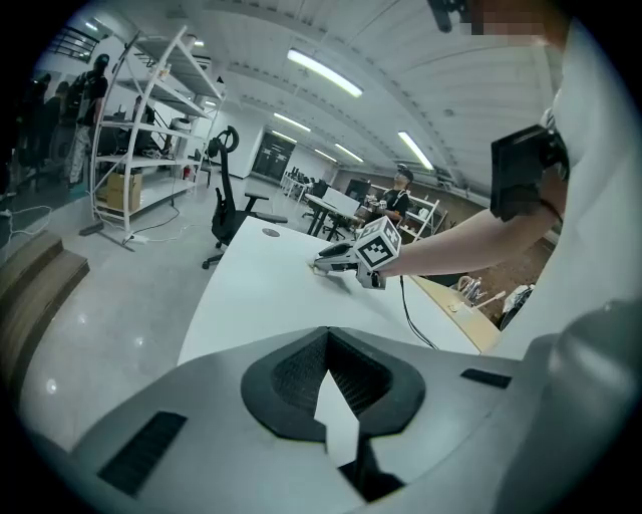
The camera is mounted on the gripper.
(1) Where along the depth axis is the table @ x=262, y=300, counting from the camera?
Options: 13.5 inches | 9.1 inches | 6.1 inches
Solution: 9.1 inches
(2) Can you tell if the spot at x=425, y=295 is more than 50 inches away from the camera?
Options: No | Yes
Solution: No
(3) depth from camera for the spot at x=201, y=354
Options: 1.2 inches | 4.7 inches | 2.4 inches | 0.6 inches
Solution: 4.7 inches
